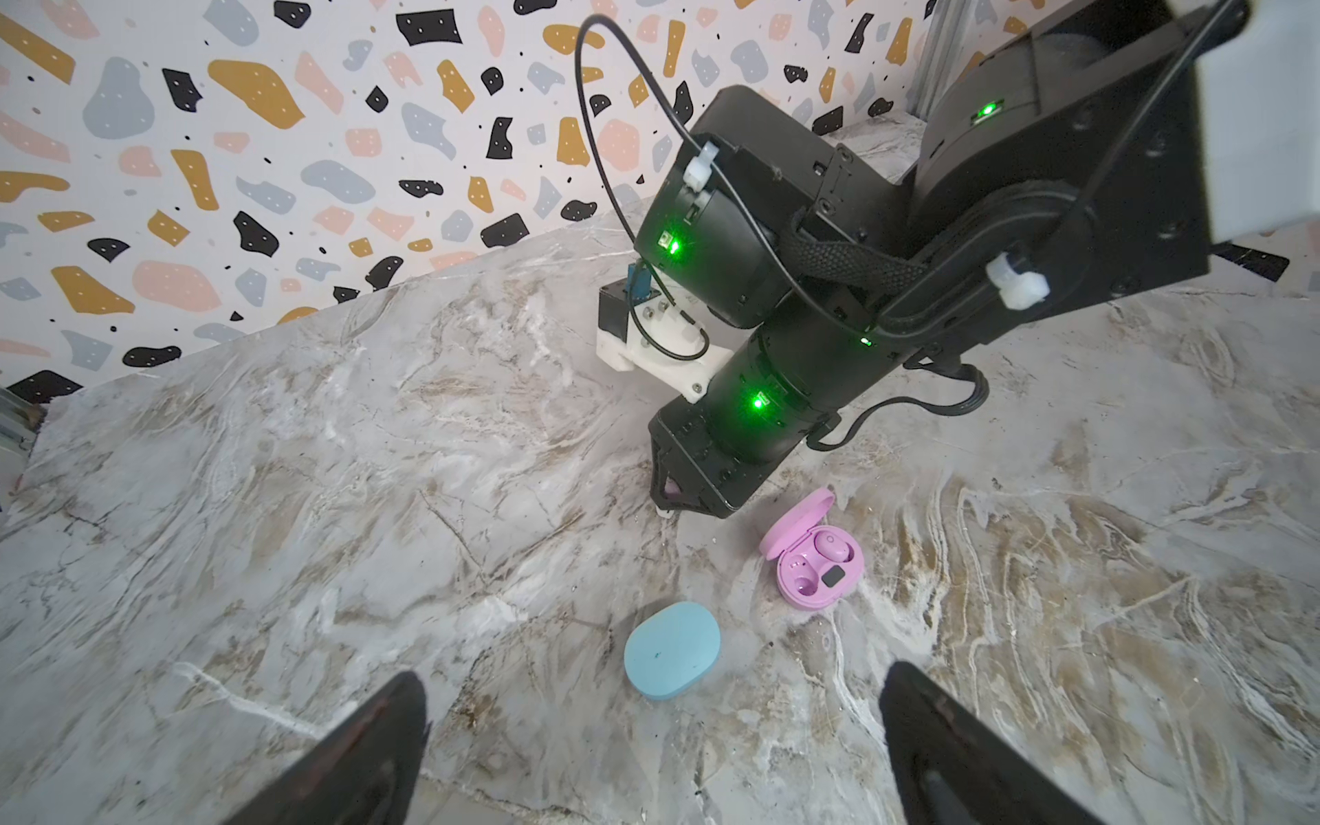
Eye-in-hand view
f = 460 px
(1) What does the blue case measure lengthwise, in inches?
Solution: I'd guess 2.3 inches.
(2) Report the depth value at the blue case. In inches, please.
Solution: Approximately 10.5 inches.
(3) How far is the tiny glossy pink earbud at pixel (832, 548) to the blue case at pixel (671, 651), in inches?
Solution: About 4.7 inches apart.
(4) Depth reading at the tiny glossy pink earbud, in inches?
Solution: 11.8 inches, roughly.
